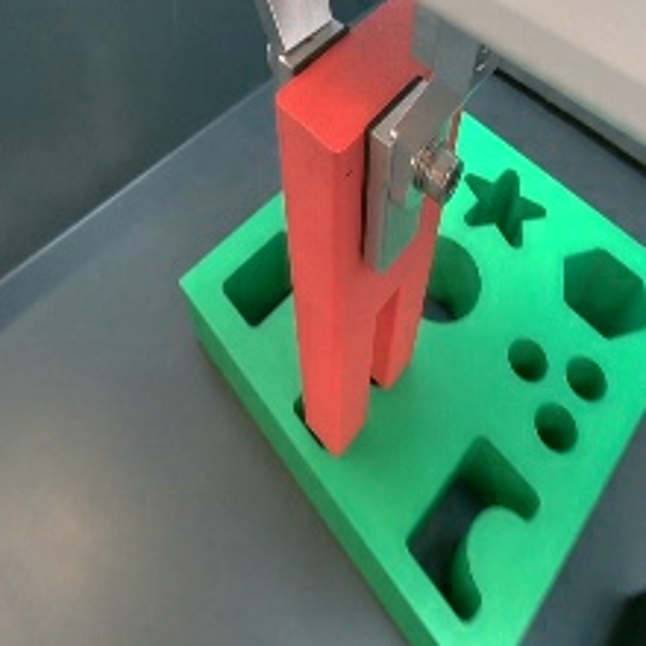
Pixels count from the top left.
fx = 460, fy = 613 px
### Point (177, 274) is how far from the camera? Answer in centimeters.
35 cm

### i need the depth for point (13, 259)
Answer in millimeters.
351 mm

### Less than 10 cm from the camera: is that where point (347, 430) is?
no

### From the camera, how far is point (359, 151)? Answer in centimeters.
12 cm

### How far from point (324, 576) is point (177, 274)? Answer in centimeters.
20 cm

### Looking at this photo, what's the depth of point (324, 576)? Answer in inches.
10 in

